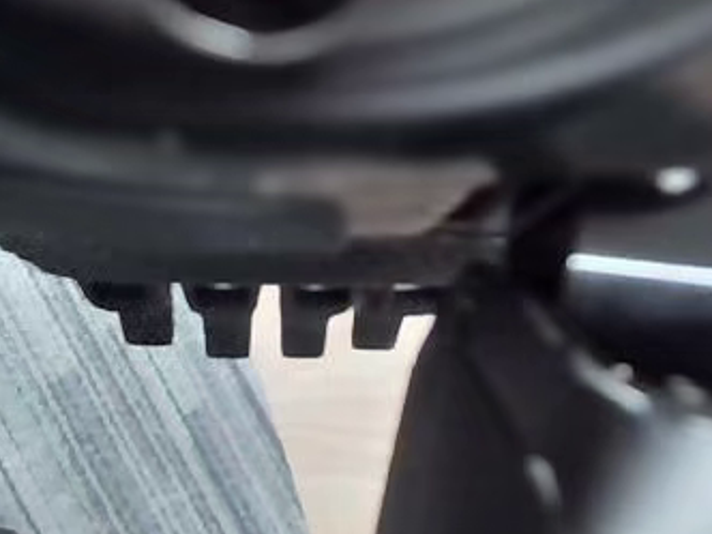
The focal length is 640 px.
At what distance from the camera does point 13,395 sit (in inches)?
16.89

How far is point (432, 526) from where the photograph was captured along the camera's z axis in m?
0.05

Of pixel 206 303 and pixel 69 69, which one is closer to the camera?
pixel 69 69

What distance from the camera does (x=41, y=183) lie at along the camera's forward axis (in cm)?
5.4

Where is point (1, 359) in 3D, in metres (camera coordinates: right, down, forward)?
(-0.257, 0.066, 0.432)

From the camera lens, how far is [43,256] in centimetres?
7.0

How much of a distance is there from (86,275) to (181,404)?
0.43m

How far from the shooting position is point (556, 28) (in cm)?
4.9

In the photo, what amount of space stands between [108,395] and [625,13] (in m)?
0.47

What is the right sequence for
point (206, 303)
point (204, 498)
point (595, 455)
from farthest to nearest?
1. point (204, 498)
2. point (206, 303)
3. point (595, 455)

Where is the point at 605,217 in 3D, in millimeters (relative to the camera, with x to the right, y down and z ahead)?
(19, -3, 53)

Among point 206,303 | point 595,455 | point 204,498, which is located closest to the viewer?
point 595,455

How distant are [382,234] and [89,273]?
0.123 ft

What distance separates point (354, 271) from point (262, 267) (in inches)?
0.41

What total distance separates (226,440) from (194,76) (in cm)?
47.5

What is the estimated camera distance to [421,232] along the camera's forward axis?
6.4 centimetres

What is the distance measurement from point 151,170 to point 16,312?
45.7 centimetres

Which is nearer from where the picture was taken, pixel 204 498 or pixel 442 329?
pixel 442 329

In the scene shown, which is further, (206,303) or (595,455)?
(206,303)

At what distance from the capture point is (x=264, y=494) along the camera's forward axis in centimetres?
49.3

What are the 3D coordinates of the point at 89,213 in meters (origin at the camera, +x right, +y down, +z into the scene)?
(-0.025, -0.005, 0.058)

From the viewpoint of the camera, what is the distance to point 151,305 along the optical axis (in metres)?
0.11

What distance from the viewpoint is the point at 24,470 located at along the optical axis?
41.9 centimetres
